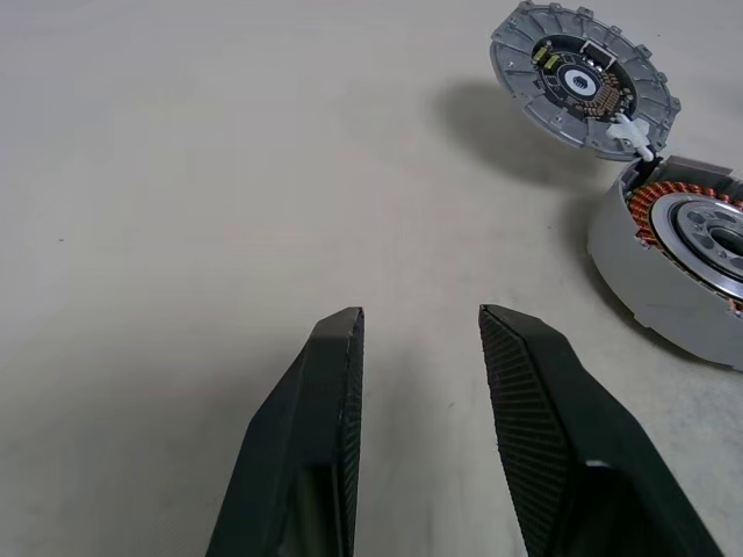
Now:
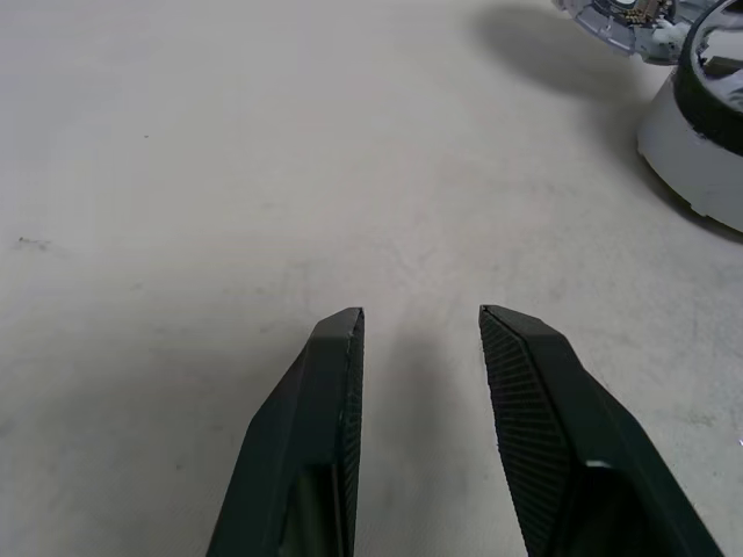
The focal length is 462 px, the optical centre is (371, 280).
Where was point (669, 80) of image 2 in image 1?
[619, 178]
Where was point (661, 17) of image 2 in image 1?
[620, 112]
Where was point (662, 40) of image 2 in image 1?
[616, 135]
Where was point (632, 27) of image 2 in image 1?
[587, 120]
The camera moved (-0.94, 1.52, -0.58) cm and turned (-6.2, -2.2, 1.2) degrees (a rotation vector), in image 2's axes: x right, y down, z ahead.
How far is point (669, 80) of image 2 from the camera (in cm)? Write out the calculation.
Match in image 1: (619, 178)
Lens distortion: small
Without the rotation = (619, 178) rotated by (6.2, 2.2, -1.2) degrees = (648, 115)
Parallax in y = 115 − 80 = 35 px
Pixels from centre = 115 − 280 = -165 px
Depth = (focal length × move down − pixels from centre × move ahead) ÷ parallax = (462 × 1.52 − (-165) × (-0.58)) ÷ 35 = (702.24 − 95.7) ÷ 35 = 606.54 ÷ 35 = 17.3 cm
